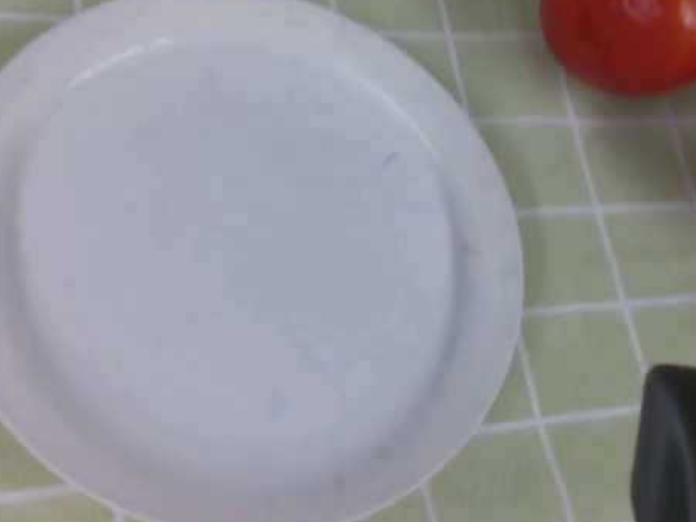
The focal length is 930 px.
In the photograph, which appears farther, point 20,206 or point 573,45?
point 573,45

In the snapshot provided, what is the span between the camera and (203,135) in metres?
0.324

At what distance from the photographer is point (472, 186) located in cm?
34.3

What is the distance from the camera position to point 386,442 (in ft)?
0.991

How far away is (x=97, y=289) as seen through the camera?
0.295m

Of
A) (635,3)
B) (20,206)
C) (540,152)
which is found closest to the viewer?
(20,206)

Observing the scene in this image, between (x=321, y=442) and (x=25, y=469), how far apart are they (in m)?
0.088

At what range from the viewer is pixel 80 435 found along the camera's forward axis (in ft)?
0.893

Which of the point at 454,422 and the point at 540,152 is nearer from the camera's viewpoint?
the point at 454,422

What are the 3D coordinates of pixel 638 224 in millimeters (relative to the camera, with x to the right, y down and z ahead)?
(115, -14, 370)

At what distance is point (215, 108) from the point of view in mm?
329

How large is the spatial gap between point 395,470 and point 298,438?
0.032 m

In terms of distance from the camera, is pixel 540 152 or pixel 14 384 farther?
pixel 540 152

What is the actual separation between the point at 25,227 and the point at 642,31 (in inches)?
8.71

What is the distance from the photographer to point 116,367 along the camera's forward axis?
11.34 inches

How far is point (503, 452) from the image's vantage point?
318mm

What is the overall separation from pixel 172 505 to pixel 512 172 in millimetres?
179

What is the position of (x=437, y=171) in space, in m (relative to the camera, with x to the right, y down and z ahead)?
(0.033, -0.034, 0.346)

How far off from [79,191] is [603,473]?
20.2cm

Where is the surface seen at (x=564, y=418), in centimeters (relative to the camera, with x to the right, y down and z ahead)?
(7.6, 5.6, 33.0)

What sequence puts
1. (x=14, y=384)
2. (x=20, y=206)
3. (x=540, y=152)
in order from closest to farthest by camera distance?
(x=14, y=384) → (x=20, y=206) → (x=540, y=152)

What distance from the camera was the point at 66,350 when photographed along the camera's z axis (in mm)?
286

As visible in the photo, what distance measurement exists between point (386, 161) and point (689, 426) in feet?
0.836
